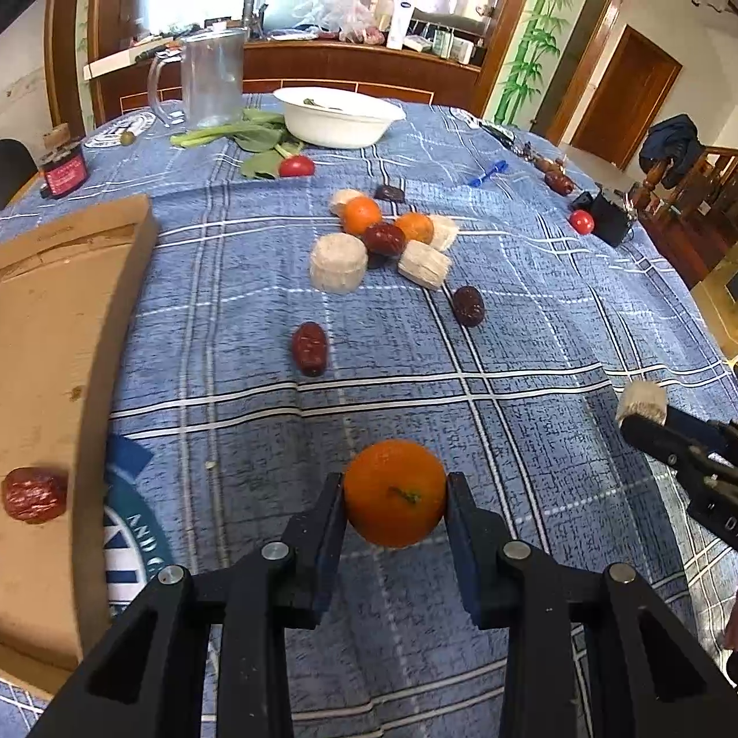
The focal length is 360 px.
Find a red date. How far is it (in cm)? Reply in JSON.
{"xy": [309, 340], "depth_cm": 18.0}
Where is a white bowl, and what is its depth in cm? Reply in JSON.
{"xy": [341, 118], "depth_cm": 27.7}
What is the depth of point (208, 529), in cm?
13.3
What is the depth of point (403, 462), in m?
0.10
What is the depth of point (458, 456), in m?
0.18
